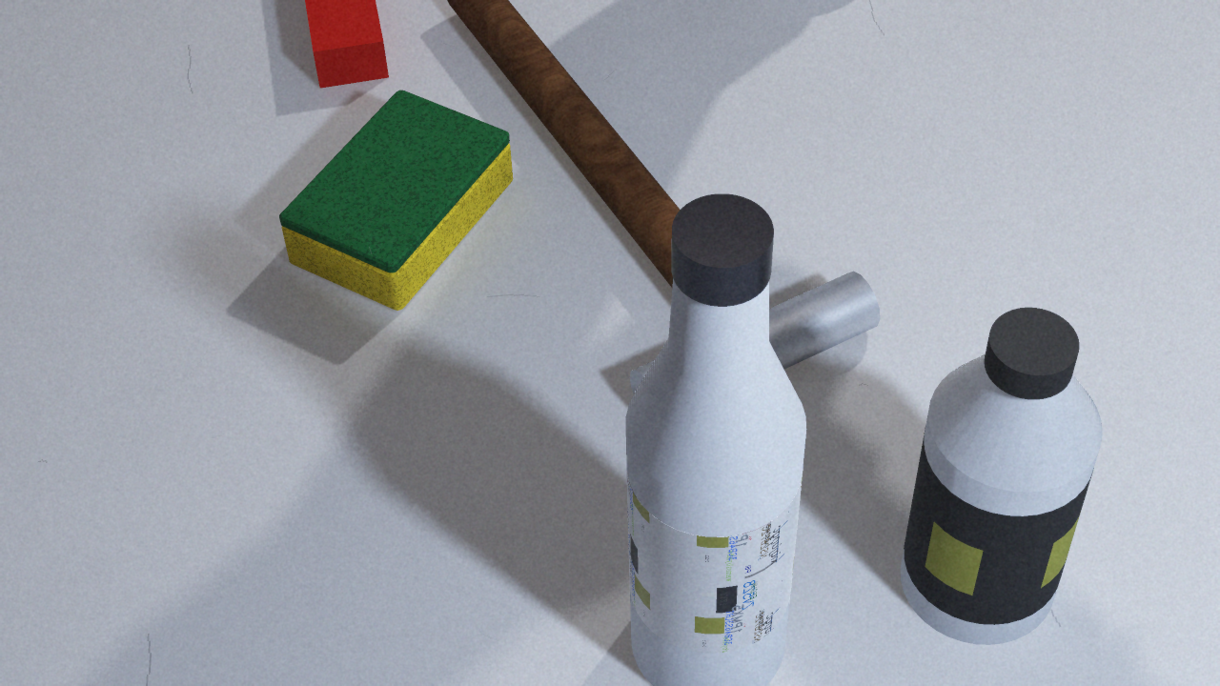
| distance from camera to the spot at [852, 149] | 89 cm. |
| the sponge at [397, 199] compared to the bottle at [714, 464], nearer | The bottle. |
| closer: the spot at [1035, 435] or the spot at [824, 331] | The spot at [1035, 435]. |
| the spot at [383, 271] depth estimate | 81 cm. |
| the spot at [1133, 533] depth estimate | 75 cm. |
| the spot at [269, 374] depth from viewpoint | 81 cm. |
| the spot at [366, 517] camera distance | 76 cm. |
